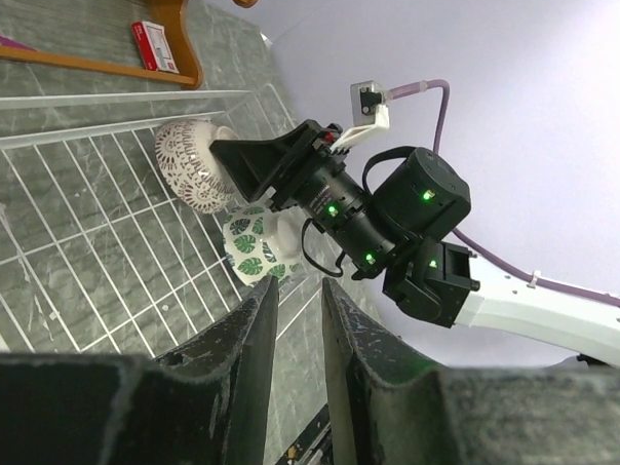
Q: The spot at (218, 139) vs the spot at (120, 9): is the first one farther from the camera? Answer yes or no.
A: No.
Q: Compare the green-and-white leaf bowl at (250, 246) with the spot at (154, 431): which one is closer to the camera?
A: The spot at (154, 431).
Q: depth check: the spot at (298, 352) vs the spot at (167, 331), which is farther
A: The spot at (298, 352).
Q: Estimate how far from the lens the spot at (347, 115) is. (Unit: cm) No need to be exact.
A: Approx. 85 cm.
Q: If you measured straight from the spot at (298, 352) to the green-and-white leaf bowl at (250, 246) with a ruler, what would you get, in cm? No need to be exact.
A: Approx. 21 cm.
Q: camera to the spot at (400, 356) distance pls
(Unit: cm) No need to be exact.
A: Approx. 8 cm.
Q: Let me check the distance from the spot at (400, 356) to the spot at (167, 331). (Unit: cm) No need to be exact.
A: Approx. 39 cm.
